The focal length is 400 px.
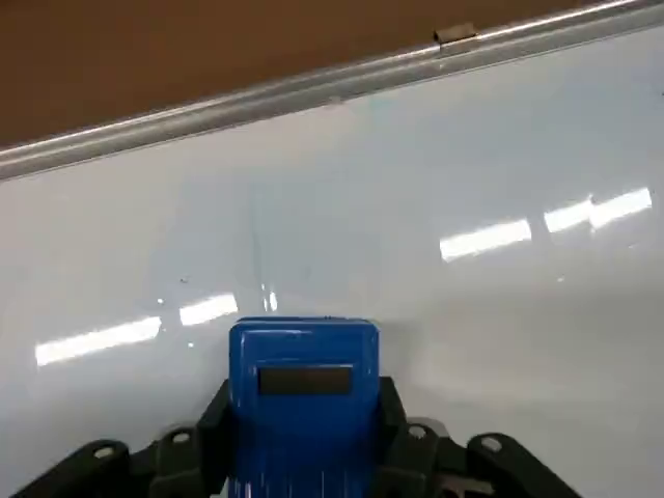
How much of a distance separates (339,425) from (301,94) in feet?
0.463

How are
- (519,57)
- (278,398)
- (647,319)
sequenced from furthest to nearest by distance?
(519,57) > (647,319) > (278,398)

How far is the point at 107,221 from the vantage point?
184 millimetres

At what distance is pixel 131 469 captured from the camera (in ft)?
0.332

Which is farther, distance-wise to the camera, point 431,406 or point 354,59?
point 354,59

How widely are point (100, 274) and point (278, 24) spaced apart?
0.499 ft

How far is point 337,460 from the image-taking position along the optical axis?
0.410 feet

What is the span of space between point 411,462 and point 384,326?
0.250 ft

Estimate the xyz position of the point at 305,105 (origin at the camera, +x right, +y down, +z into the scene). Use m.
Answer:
(-0.013, -0.068, 0.186)

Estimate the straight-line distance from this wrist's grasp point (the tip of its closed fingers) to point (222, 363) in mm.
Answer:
41

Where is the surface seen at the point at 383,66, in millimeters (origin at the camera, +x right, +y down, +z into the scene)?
(23, -84, 182)

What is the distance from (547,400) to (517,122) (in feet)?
0.383

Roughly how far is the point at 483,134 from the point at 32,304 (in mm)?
215

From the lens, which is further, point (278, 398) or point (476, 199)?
point (476, 199)

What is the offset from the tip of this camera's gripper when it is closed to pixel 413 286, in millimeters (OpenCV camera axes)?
(42, -40, 12)

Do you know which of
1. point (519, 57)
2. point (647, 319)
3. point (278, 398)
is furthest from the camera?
point (519, 57)

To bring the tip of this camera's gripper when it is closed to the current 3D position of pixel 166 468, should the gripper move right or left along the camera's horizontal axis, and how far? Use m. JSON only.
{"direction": "left", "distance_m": 0.030}

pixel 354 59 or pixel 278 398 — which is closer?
pixel 278 398

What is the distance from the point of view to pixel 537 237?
16.7 cm

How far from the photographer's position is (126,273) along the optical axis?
0.586ft

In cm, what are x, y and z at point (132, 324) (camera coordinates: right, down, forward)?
(-8.8, 3.2, 17.4)

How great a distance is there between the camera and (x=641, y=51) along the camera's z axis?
175mm

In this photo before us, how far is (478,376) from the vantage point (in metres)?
0.160

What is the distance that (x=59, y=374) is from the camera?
6.77 inches

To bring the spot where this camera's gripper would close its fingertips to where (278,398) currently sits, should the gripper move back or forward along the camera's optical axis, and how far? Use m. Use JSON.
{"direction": "back", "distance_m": 0.030}

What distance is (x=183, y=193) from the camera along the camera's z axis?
18.4 centimetres

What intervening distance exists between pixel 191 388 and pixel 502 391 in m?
0.127
